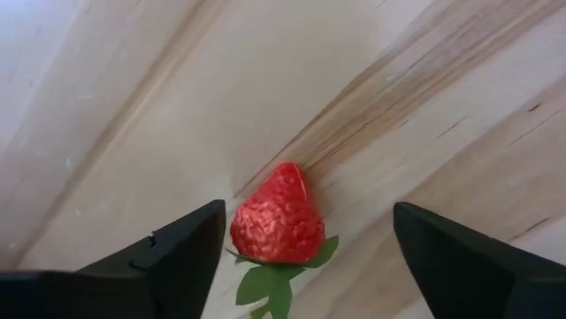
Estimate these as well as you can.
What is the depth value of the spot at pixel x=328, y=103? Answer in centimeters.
9.7 cm
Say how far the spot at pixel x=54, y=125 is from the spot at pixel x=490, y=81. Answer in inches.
6.4 in
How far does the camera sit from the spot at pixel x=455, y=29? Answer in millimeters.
84 mm
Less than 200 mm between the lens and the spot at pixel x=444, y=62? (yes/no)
yes
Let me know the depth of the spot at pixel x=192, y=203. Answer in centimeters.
12.0 cm
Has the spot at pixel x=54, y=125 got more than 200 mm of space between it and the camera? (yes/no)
no
